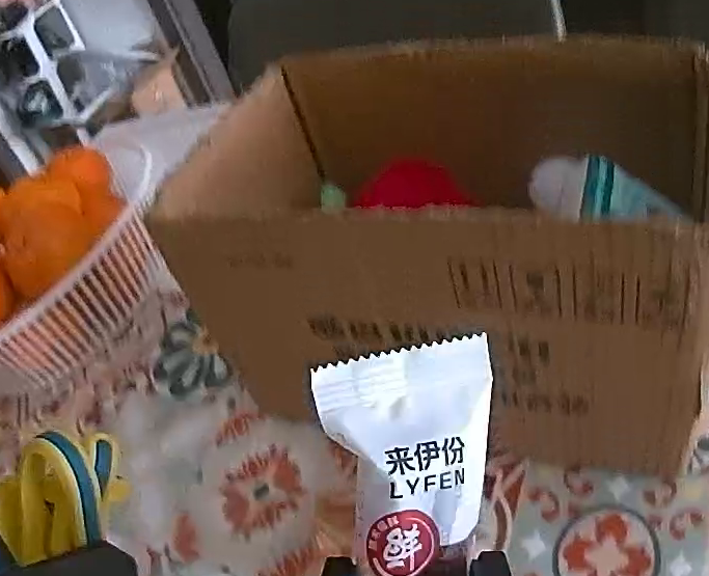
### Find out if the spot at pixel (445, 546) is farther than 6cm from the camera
yes

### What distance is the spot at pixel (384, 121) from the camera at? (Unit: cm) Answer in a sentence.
From the viewpoint of this photo, the spot at pixel (384, 121) is 35.9cm away.

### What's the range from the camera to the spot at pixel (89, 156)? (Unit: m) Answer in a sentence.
The spot at pixel (89, 156) has a depth from the camera of 0.556m.

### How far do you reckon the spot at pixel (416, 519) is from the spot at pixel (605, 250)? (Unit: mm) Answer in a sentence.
In the real scene, the spot at pixel (416, 519) and the spot at pixel (605, 250) are separated by 115mm, point to point.

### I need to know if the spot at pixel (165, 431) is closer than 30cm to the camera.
no

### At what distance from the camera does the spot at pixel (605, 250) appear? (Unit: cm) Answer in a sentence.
From the lens, the spot at pixel (605, 250) is about 18.5cm away.

